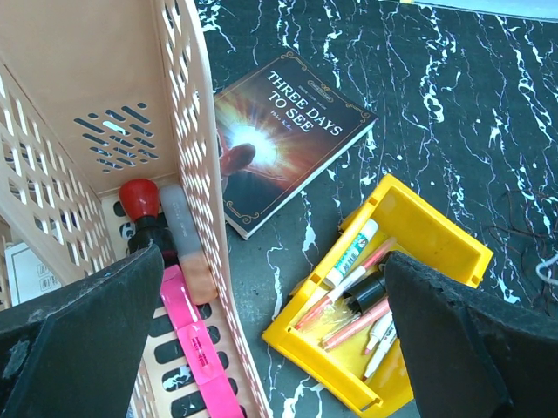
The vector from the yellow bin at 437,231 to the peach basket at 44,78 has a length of 13 in.
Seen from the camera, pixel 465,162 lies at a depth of 18 in.
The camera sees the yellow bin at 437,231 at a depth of 14 in.
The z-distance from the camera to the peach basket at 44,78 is 8 in.
